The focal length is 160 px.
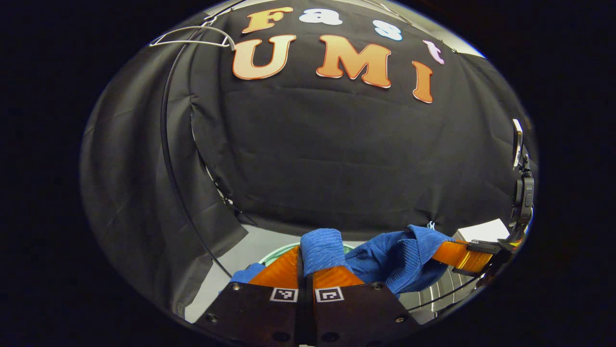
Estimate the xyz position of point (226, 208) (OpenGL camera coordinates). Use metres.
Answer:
(-0.506, -0.239, -0.836)

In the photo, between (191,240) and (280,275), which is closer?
(280,275)

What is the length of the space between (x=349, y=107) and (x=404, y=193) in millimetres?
591

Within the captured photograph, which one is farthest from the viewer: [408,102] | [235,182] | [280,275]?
[235,182]

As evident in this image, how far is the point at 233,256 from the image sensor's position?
773mm

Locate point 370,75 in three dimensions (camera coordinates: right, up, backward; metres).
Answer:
(0.274, 0.493, -0.497)

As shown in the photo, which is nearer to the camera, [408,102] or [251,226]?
[408,102]

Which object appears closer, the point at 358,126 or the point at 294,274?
the point at 294,274

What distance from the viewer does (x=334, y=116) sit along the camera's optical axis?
63.0 centimetres

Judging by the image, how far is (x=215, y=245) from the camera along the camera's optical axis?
29.77 inches

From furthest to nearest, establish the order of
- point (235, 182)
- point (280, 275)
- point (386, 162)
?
point (235, 182) > point (386, 162) > point (280, 275)

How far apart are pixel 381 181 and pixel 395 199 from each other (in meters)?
0.176

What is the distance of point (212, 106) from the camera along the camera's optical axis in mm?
620

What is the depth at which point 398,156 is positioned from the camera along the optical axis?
2.155 ft

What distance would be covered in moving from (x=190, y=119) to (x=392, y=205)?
1.244 metres

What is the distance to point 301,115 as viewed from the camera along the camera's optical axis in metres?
0.641

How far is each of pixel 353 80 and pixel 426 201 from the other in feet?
2.811

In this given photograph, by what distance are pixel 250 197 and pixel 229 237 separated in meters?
0.355

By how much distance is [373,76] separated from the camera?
0.497 m

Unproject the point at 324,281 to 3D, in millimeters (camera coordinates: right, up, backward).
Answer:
(11, -83, -81)

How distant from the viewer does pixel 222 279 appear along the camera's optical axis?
592 millimetres

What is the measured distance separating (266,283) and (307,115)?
0.682m

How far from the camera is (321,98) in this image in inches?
23.48
